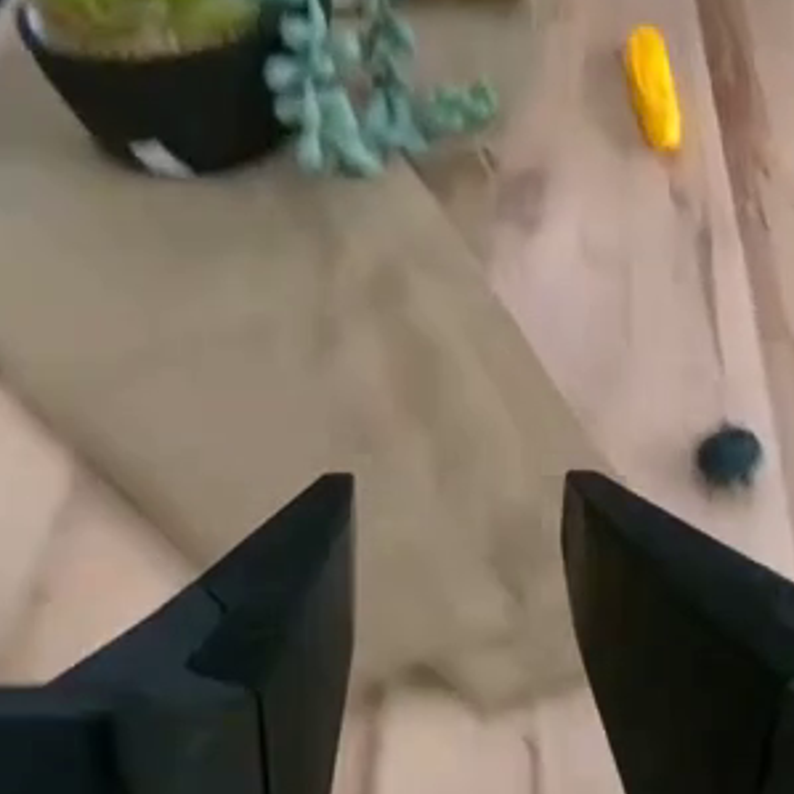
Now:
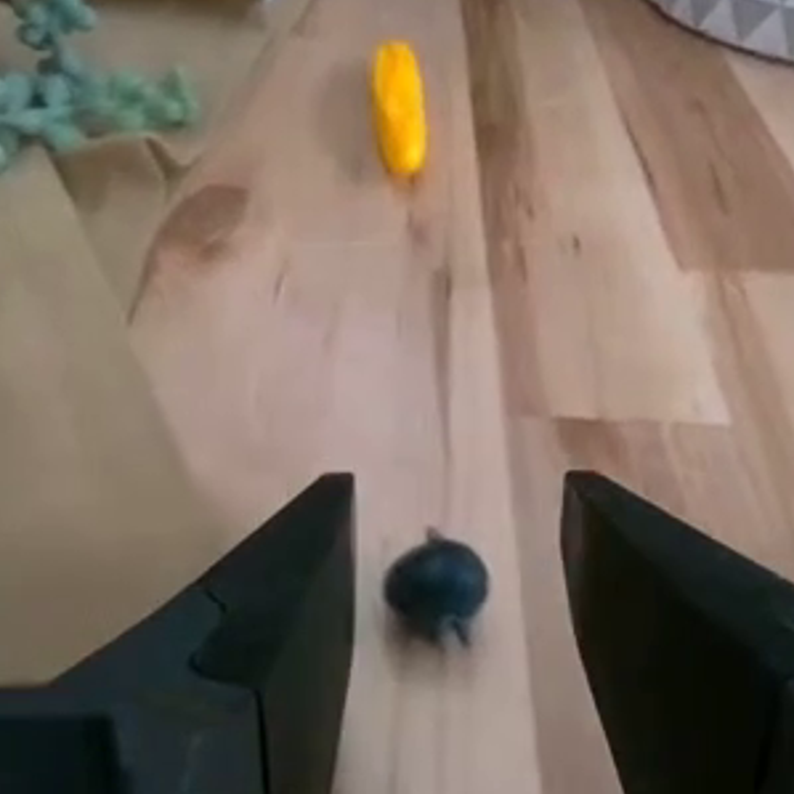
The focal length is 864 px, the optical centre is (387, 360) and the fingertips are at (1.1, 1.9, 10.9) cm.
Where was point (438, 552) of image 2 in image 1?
[725, 435]
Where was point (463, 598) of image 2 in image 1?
[745, 464]
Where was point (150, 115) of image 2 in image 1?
[467, 117]
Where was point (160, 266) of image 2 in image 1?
[497, 239]
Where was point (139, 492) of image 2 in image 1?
[526, 402]
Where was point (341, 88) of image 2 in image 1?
[600, 69]
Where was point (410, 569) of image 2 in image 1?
[709, 446]
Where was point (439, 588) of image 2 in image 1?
[727, 458]
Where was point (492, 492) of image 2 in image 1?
[754, 395]
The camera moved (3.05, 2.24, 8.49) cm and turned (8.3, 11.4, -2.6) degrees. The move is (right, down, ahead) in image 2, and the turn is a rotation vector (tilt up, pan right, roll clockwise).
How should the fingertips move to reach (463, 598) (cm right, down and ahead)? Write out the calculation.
Same point in image 1: (745, 464)
Lens distortion: small
Corrected for the turn = (745, 464) rotated by (-8.3, -11.4, 2.6) degrees = (556, 596)
Shift in x = 556 - 463 = 93 px
Pixels from centre = 556 - 387 = 169 px
Depth = (focal length * move right - pixels from centre * move ahead) / shift = (864 * 3.05 - 169 * 8.49) / 93 = (2635.2 - 1434.81) / 93 = 1200.39 / 93 = 12.9 cm
Right of the camera = (x - centre x) * depth / focal length = (463 - 387) * 12.9 / 864 = 1.1 cm
Down from the camera = (y - centre y) * depth / focal length = (598 - 360) * 12.9 / 864 = 3.6 cm
Offset = (right, down, depth) - fingertips = (1.1, 3.6, 12.9) - (1.1, 1.9, 10.9) = (0.0, 1.7, 2.0) cm
Would the fingertips close on that exact spot? no
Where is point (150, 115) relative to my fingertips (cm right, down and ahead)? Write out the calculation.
Same point in image 1: (467, 117)
Lens distortion: small
Corrected for the turn = (467, 117) rotated by (-8.3, -11.4, 2.6) degrees = (302, 248)
Shift in x = 302 - 150 = 152 px
Pixels from centre = 302 - 387 = -85 px
Depth = (focal length * move right - pixels from centre * move ahead) / shift = (864 * 3.05 - (-85) * 8.49) / 152 = (2635.2 - (-721.65)) / 152 = 3356.85 / 152 = 22.1 cm
Right of the camera = (x - centre x) * depth / focal length = (150 - 387) * 22.1 / 864 = -6.1 cm
Down from the camera = (y - centre y) * depth / focal length = (115 - 360) * 22.1 / 864 = -6.3 cm
Offset = (right, down, depth) - fingertips = (-6.1, -6.3, 22.1) - (1.1, 1.9, 10.9) = (-7.2, -8.2, 11.2) cm
Would the fingertips close on that exact spot? no
